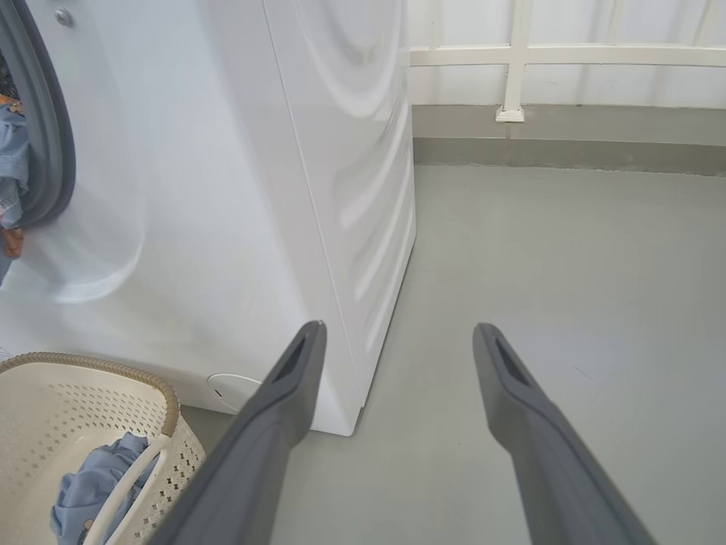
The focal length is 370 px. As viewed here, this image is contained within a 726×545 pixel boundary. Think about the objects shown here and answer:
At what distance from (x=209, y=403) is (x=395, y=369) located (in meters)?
0.23

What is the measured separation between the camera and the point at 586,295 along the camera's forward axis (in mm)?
545

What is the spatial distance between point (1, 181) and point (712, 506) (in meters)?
0.66

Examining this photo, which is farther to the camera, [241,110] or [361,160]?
[361,160]

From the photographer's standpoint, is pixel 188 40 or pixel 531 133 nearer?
pixel 188 40

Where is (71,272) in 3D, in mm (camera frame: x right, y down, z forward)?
(-272, 0, 356)

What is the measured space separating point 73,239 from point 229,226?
0.18 metres

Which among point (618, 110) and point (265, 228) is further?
point (618, 110)

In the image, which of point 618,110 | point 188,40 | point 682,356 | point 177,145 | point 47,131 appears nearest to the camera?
point 188,40

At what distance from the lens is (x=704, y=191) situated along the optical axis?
0.70 meters

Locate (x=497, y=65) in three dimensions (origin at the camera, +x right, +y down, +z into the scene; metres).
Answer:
(0.332, -0.509, 0.877)

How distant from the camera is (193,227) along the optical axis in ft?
0.81

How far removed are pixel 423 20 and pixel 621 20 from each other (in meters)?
0.44

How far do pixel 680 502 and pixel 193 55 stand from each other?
20.85 inches

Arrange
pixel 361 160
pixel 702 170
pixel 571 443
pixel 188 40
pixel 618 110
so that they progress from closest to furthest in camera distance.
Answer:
pixel 571 443
pixel 188 40
pixel 361 160
pixel 702 170
pixel 618 110

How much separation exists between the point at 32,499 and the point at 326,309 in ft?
1.46

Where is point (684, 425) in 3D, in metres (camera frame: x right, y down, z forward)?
(0.361, 0.172, 0.379)

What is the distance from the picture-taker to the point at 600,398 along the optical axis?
0.42 m

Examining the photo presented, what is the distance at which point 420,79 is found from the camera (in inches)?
37.13

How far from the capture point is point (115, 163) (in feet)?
0.81

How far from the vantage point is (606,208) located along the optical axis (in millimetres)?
706

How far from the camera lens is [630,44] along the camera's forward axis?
0.76 meters

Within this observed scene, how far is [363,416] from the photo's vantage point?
453 millimetres
